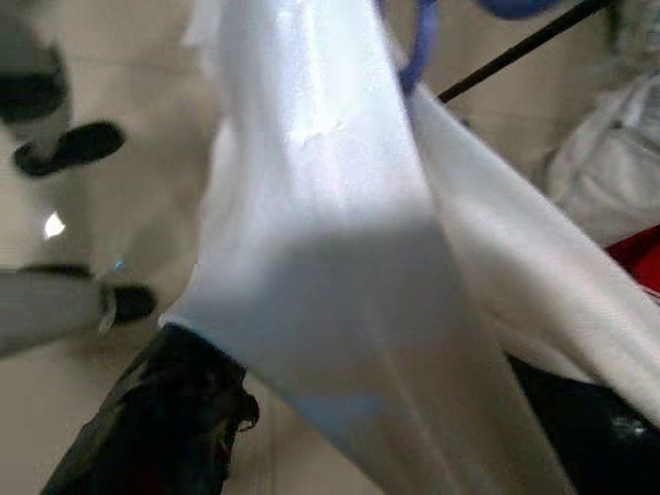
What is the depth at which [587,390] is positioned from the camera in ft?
0.209

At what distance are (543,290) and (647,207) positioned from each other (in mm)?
432

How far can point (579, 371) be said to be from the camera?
0.213 feet

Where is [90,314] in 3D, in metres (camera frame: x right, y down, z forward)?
(-0.264, 0.079, 0.452)

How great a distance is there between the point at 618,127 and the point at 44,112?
0.625 meters

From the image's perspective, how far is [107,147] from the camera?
0.757 metres

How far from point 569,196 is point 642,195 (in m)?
0.072

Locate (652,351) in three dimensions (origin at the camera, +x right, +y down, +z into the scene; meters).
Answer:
(0.048, 0.016, 0.061)

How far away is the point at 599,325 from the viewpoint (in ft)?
0.209

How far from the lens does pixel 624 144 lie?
0.408 meters

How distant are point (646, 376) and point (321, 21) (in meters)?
0.075

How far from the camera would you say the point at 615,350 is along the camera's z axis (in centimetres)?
6.2

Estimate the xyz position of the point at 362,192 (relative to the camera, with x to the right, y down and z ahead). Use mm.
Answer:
(5, -8, 66)

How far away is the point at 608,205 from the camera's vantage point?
42.8cm

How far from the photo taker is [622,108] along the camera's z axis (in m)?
0.413

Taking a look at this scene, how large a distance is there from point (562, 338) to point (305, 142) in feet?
0.173

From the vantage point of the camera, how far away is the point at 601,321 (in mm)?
64
